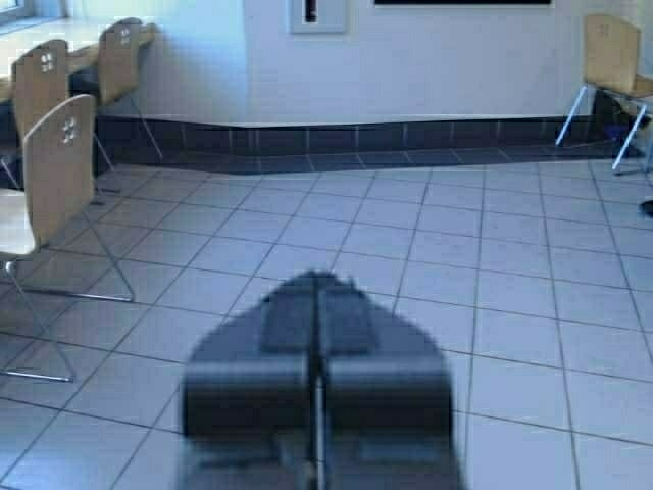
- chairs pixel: (56,174)
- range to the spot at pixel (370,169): 3.18 metres
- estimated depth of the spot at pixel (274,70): 3.10 metres
